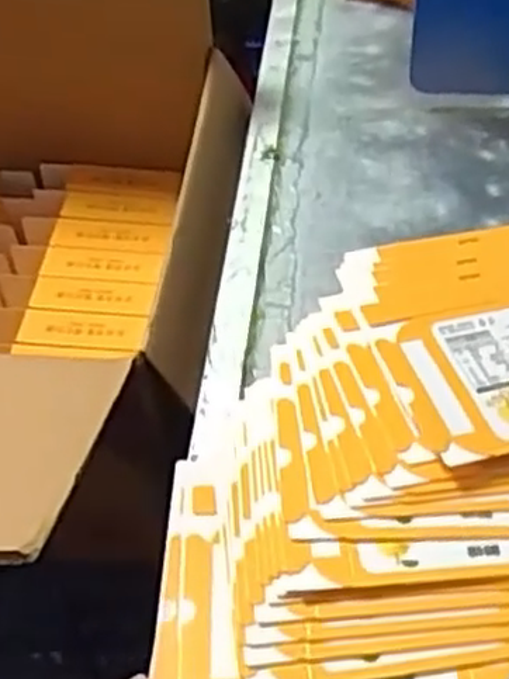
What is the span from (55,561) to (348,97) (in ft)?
1.451

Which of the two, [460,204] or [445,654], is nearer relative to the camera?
[445,654]

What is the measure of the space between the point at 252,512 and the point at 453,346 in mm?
154

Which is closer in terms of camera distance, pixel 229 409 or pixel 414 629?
pixel 414 629

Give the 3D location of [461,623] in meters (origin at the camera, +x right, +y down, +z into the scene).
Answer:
(0.101, 0.138, 0.455)

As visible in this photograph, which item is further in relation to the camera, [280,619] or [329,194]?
[329,194]

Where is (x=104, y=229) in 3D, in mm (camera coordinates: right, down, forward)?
(-133, -98, 827)

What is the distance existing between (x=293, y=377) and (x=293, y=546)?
11.3 centimetres

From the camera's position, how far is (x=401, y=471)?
19.35 inches

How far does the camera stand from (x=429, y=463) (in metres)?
0.494

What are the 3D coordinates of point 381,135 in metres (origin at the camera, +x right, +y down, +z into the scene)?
(0.101, -0.162, 0.721)

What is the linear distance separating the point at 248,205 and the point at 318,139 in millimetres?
92

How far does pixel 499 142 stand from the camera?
27.74 inches

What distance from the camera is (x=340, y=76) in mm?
778

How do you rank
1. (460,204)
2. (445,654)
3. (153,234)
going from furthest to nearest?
1. (153,234)
2. (460,204)
3. (445,654)

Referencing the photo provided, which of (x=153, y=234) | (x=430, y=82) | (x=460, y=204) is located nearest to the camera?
(x=460, y=204)

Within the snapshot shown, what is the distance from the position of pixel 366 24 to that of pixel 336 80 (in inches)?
3.61

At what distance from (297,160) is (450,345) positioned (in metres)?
0.234

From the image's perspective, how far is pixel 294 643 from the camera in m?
0.451

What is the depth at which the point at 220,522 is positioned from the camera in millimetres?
502

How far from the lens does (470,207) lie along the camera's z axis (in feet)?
2.160

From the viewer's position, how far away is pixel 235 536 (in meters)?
0.493

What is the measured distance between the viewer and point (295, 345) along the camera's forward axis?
1.871 feet
